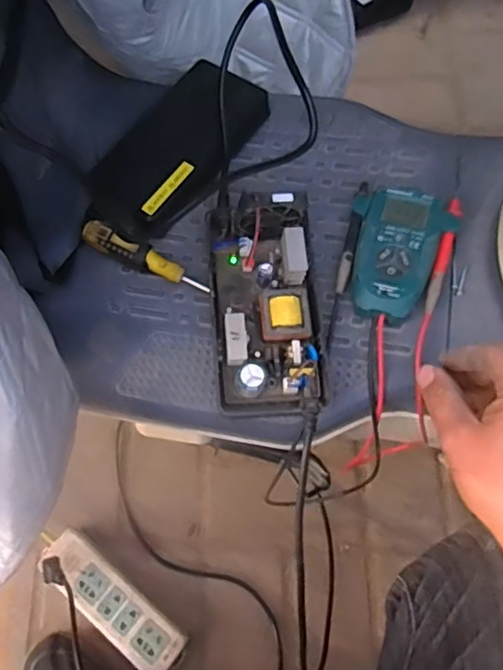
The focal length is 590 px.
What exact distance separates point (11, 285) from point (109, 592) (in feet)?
1.416

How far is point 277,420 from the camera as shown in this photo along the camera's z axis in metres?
0.471

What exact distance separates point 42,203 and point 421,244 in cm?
29.6

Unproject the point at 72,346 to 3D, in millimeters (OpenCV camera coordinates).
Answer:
(-150, 9, 481)

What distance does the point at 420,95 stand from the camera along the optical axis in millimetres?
959

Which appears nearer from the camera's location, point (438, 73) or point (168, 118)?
point (168, 118)

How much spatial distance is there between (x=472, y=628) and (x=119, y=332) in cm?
34.9

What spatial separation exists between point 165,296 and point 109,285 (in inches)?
1.92

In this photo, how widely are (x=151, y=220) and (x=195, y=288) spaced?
81 millimetres

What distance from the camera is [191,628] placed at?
69.5cm

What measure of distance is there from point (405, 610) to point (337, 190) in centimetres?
35.2

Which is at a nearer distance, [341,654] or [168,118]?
[168,118]

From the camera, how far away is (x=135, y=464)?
75.2 cm

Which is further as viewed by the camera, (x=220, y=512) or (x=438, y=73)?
(x=438, y=73)

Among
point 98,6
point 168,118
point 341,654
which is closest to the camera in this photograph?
point 98,6

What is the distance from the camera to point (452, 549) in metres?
0.524

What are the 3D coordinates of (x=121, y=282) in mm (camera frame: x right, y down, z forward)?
(-112, -45, 494)

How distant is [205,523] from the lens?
73.7 centimetres

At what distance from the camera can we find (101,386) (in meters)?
0.480

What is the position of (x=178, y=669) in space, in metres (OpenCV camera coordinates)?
(-0.085, 0.376, 0.681)

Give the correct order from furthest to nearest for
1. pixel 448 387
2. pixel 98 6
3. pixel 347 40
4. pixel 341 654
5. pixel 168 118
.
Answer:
pixel 341 654
pixel 347 40
pixel 168 118
pixel 98 6
pixel 448 387

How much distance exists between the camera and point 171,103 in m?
0.523

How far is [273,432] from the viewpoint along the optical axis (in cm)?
47.3
